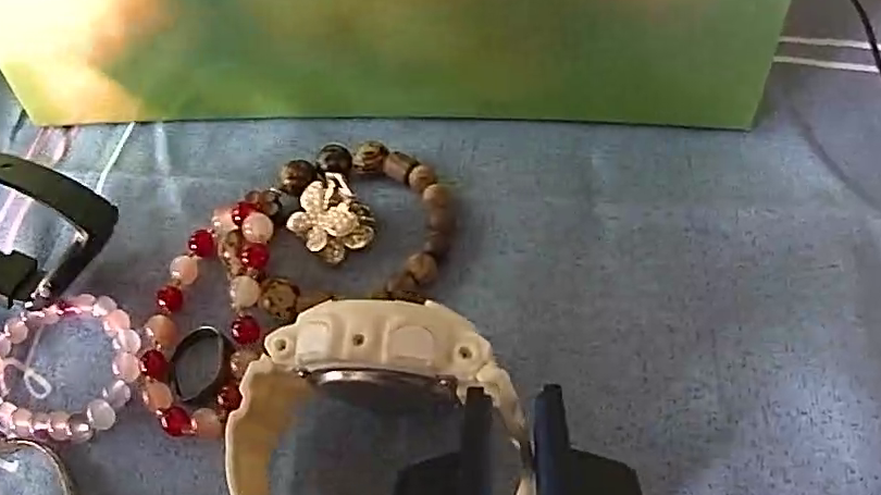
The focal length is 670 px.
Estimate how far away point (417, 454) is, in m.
0.15
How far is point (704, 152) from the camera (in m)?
0.20
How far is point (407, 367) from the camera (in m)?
0.12
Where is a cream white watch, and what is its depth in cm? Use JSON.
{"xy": [374, 355], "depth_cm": 12.3}
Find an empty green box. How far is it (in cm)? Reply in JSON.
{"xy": [418, 39], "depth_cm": 18.6}
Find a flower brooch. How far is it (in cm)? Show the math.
Position in the image: (333, 213)
Opposite edges: (304, 191), (362, 250)
Apparent span = √((362 − 304)² + (250 − 191)²) = 83 px
Actual span ≈ 2.3 cm
Distance = focal length × actual span / apparent span = 670 × 2.3 / 83 = 18.6 cm
